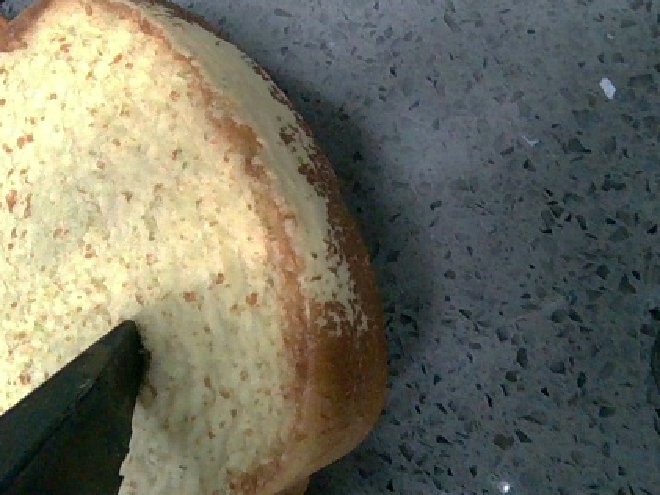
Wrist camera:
(1) Tell me the sideways distance I'd have to cover to line up with the slice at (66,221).
A. right: 55 mm
B. left: 55 mm
Solution: B.
(2) How far ahead along the tool axis is the slice from the TCP? Report lengths in mm. No need to be exact.
Solution: 17 mm.
